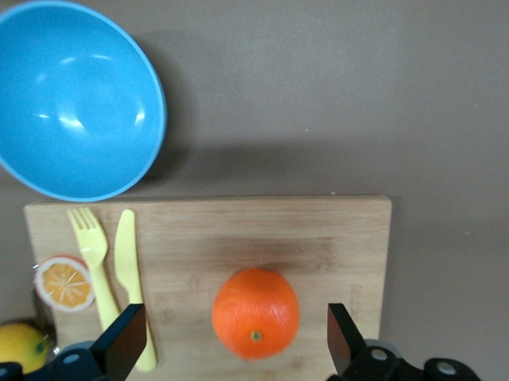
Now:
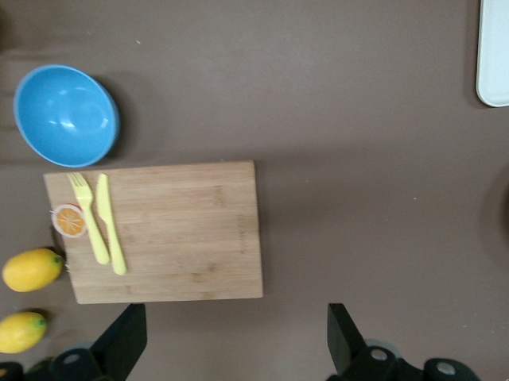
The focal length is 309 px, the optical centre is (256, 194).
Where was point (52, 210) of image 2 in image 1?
[36, 266]
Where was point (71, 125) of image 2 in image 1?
[78, 124]
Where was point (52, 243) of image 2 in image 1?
[33, 314]
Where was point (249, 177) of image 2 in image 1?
[381, 225]
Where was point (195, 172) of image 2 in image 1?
[289, 213]
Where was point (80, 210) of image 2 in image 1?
[85, 268]
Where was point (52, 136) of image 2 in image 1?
[41, 141]
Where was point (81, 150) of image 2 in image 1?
[93, 168]
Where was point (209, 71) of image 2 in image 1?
[331, 40]
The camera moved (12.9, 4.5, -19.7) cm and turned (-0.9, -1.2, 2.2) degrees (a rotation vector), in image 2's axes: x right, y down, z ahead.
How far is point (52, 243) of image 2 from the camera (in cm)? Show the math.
In image 1: (33, 314)
Lens distortion: small
Without the rotation = (33, 314) rotated by (0.9, 1.2, -2.2) degrees = (49, 315)
Shift in y = 315 - 243 = 72 px
Pixels from centre = 315 - 194 = 121 px
Depth = (focal length * move down - pixels from centre * move ahead) / shift = (309 * 4.5 - 121 * (-19.7)) / 72 = (1390.5 - (-2383.7)) / 72 = 3774.2 / 72 = 52.4 cm
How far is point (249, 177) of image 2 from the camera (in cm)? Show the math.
In image 1: (381, 225)
Lens distortion: small
Without the rotation = (381, 225) rotated by (0.9, 1.2, -2.2) degrees = (389, 215)
Shift in x = 389 - 249 = 140 px
Pixels from centre = 389 - 256 = 133 px
Depth = (focal length * move right - pixels from centre * move ahead) / shift = (309 * 12.9 - 133 * (-19.7)) / 140 = (3986.1 - (-2620.1)) / 140 = 6606.2 / 140 = 47.2 cm
